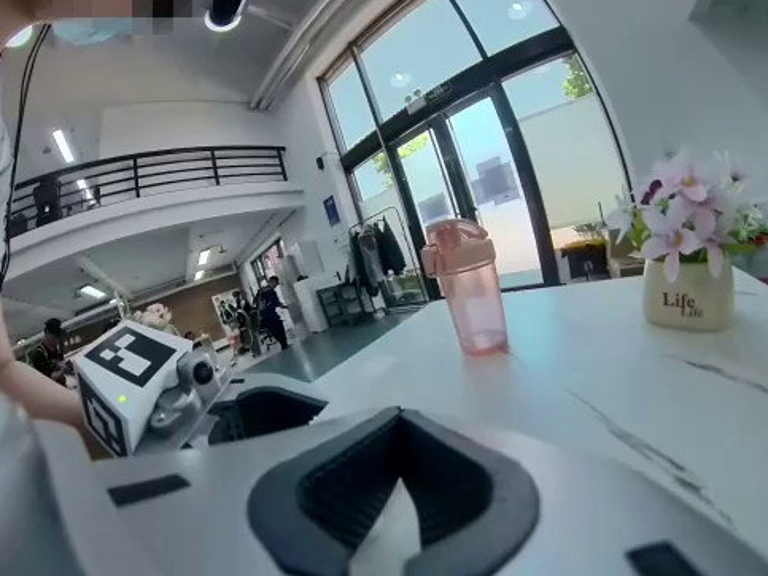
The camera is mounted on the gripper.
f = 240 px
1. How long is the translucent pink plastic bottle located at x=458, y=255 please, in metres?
0.175
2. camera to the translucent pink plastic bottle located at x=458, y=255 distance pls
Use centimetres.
27.0
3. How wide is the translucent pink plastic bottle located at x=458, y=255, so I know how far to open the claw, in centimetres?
7.0
